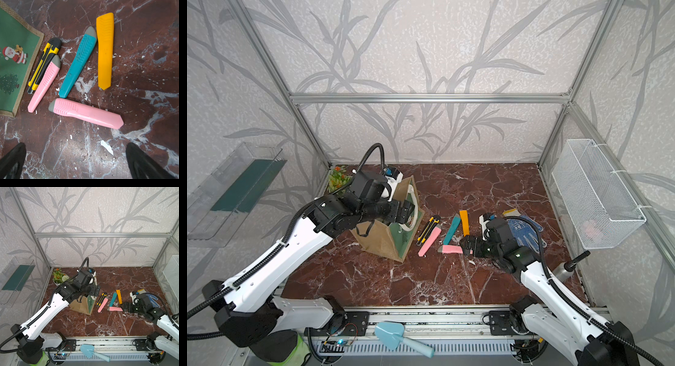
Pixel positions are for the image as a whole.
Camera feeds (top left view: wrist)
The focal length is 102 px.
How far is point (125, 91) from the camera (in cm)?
18.2
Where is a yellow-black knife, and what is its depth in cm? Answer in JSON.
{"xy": [44, 63], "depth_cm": 26.3}
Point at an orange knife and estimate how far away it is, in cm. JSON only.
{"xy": [105, 49], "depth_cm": 19.5}
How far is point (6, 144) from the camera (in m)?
0.316
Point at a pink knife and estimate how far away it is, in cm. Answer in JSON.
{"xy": [87, 114], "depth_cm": 19.7}
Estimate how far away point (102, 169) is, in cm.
18.2
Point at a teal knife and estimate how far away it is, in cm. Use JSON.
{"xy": [77, 61], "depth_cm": 22.0}
